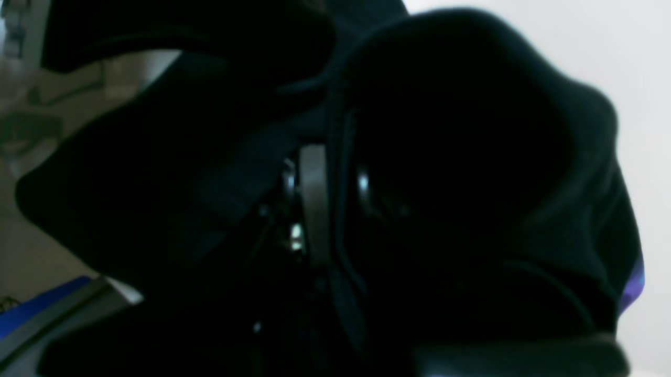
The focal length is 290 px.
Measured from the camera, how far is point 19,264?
0.856 meters

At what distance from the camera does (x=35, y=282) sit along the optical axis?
0.870 metres

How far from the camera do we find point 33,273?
86.5 cm

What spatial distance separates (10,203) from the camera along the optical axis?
82.6 cm

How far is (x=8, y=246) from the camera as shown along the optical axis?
2.774 ft

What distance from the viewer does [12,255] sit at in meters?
0.850

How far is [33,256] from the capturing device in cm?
85.7

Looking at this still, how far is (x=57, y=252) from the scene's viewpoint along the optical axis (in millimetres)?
862

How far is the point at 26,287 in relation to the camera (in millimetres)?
869
